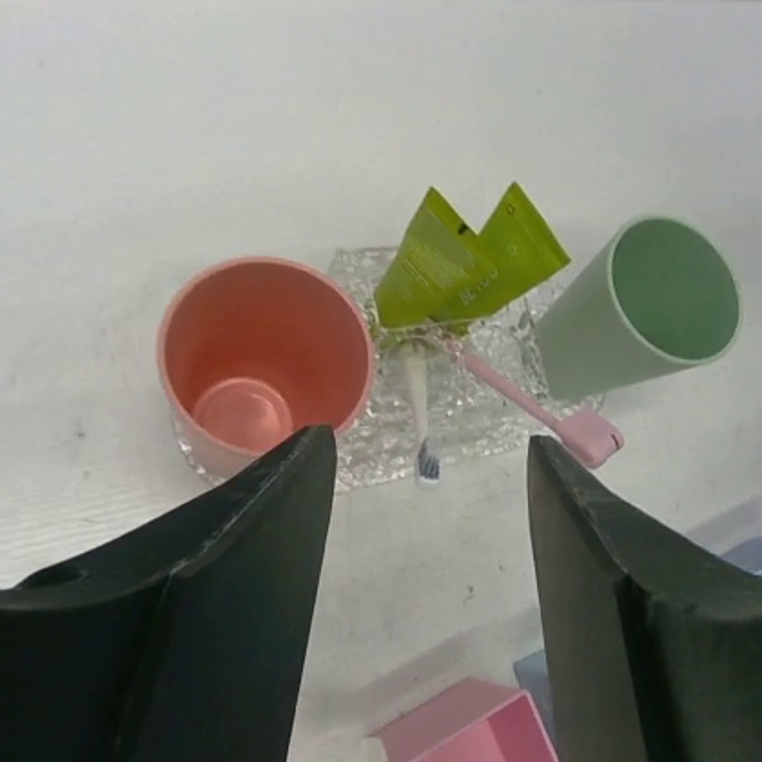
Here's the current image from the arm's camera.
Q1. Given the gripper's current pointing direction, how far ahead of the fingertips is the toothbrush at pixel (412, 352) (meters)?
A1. 0.202

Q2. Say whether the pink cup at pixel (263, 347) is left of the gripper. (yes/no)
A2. yes

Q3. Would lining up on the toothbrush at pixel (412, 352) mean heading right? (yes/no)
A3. no

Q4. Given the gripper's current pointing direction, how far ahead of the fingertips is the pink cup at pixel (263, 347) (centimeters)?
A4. 16.5

